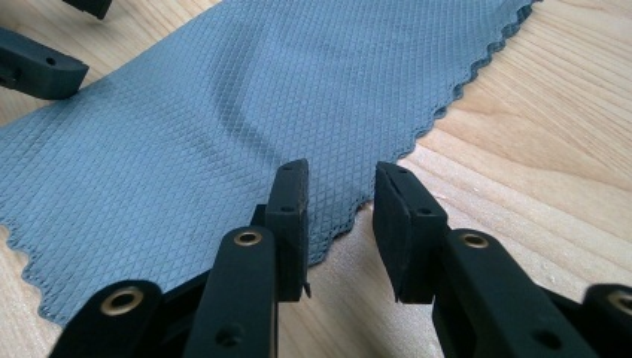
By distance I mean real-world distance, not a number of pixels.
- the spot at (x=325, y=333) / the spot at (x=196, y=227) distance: 2 inches
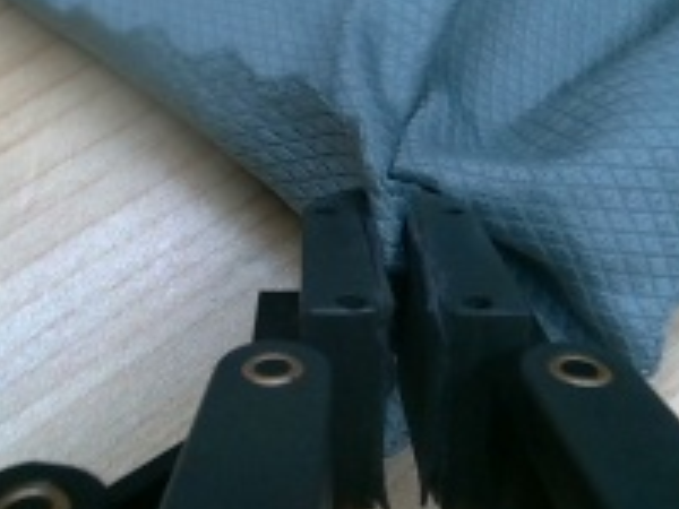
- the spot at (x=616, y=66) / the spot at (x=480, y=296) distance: 2 inches
